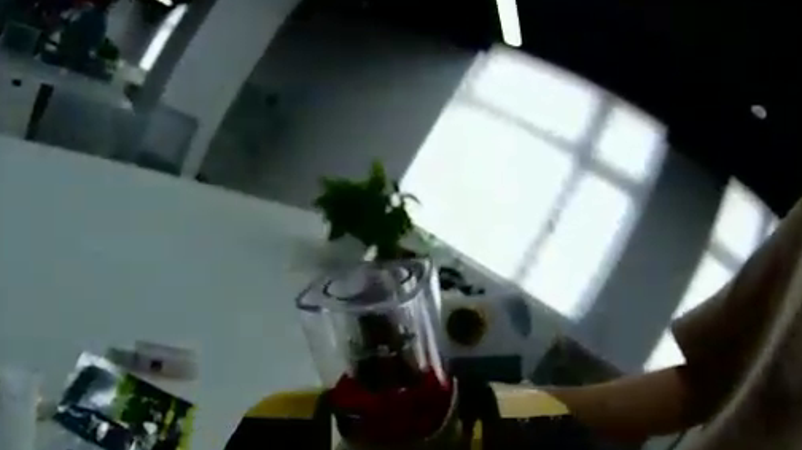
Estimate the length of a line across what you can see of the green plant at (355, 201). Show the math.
True size ≈ 32.9 cm
Edges: (323, 189), (413, 223)
Size in the image = √((413 - 323)² + (223 - 189)²) = 96 px
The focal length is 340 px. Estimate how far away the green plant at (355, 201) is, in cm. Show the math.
Depth = focal length × true size / size in the image = 340 × 32.9 / 96 = 116.5 cm
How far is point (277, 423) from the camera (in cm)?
8.3
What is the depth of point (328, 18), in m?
2.85
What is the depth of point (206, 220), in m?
0.85
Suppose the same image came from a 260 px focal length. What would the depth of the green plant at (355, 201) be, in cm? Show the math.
Depth = focal length × true size / size in the image = 260 × 32.9 / 96 = 89.1 cm
